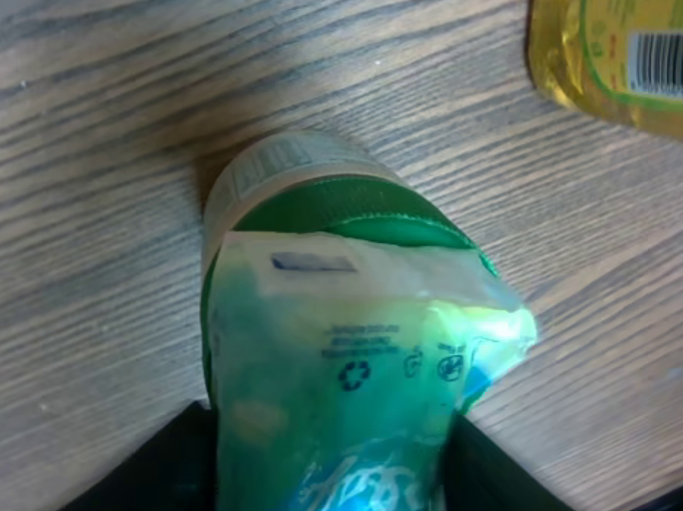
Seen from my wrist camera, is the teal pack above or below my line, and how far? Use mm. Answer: Up 30 mm
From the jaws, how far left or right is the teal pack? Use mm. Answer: Right 8 mm
